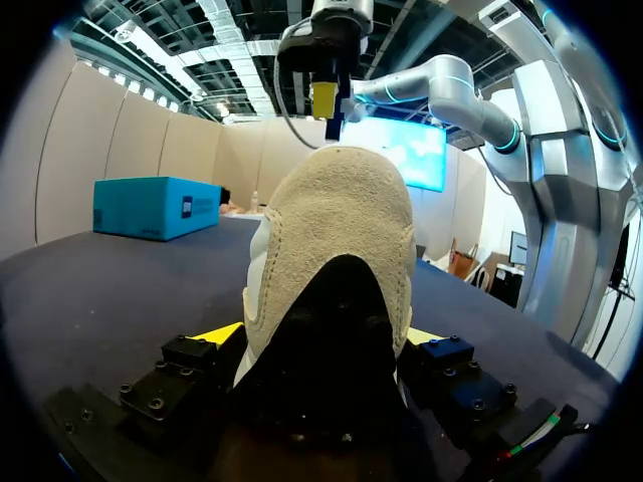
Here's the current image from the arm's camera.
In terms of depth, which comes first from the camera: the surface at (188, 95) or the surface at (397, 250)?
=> surface at (397, 250)
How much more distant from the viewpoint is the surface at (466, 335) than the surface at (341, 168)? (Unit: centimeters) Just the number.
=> 8.4
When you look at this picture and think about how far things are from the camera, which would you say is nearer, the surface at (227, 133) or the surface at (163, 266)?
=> surface at (163, 266)
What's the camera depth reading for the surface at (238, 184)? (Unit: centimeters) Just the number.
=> 244.0
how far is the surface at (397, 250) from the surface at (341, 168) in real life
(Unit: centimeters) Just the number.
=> 4.1
